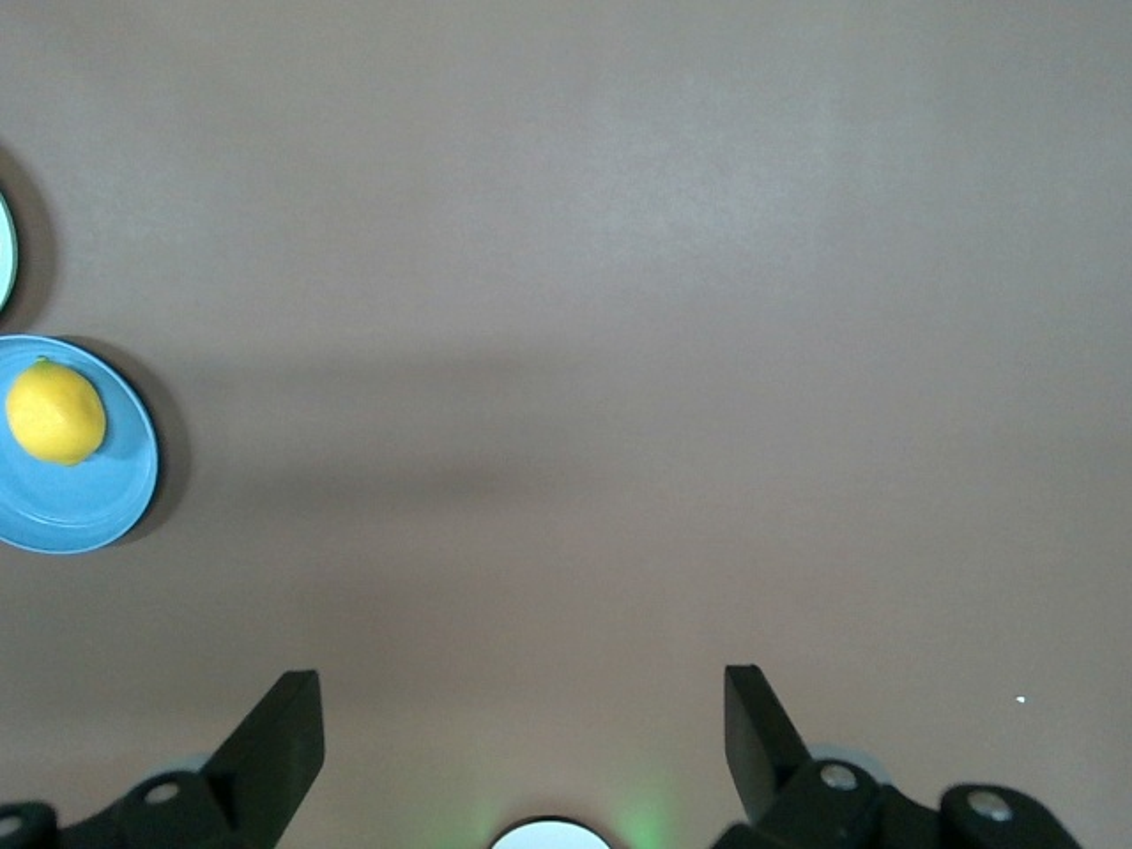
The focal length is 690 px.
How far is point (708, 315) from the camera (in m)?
0.587
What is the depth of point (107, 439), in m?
0.608
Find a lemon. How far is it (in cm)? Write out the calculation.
Position in the image: (57, 413)
Endpoints: (23, 447), (88, 382)
Size in pixels = √((88 − 23)² + (447 − 382)²) = 92 px
Actual size ≈ 7.1 cm
Depth = focal length × actual size / size in pixels = 690 × 7.1 / 92 = 53.2 cm
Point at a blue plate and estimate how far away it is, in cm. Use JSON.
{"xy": [89, 510], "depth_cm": 62.5}
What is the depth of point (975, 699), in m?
0.677
